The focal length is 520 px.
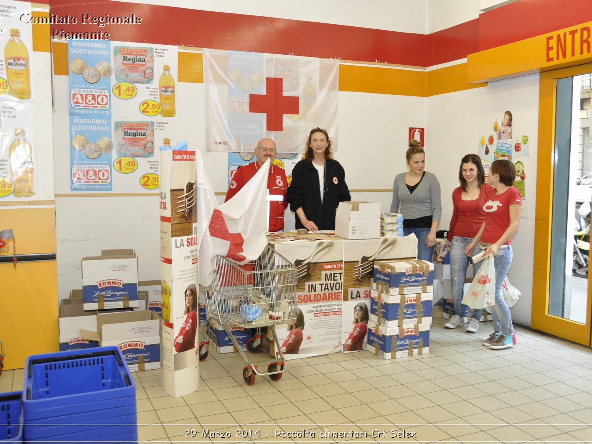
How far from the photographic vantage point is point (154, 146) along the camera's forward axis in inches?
182

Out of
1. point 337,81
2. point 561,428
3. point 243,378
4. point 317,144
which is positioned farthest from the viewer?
point 337,81

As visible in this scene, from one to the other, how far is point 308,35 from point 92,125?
2.24m

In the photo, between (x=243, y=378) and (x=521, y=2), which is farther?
(x=521, y=2)

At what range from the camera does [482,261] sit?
4.19 metres

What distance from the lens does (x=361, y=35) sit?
17.7ft

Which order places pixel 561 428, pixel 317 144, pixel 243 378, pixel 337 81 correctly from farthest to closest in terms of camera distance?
pixel 337 81
pixel 317 144
pixel 243 378
pixel 561 428

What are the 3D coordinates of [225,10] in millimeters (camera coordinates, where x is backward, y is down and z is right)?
(-4799, -1948, -646)

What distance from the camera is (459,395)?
3.11 metres

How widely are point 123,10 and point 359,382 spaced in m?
3.58

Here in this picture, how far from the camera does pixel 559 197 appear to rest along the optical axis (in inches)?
169

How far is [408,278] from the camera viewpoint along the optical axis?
3.74 metres

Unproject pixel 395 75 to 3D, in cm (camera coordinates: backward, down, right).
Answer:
(-561, -158, 108)

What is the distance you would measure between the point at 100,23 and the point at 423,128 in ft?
11.3

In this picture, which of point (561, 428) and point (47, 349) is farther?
point (47, 349)

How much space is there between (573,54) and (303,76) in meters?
2.39

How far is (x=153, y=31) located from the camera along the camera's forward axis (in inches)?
179

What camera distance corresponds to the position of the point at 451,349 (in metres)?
3.97

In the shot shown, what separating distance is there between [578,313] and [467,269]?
3.94 feet

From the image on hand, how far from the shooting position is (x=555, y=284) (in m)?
4.34

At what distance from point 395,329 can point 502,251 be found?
1080 millimetres

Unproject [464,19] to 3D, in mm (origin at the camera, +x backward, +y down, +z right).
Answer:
(-5176, -2018, 1685)
